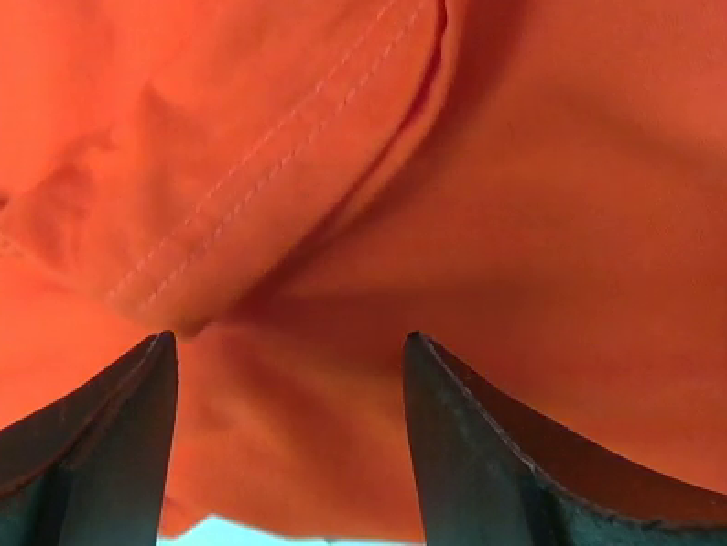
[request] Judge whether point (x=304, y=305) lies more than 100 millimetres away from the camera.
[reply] yes
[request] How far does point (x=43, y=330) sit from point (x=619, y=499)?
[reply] 17.4 centimetres
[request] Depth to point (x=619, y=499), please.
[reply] 7.0 centimetres
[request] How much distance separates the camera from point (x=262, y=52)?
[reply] 13.9 centimetres
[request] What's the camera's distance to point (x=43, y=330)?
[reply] 20.0 centimetres
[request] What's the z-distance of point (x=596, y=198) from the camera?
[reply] 13.7 centimetres
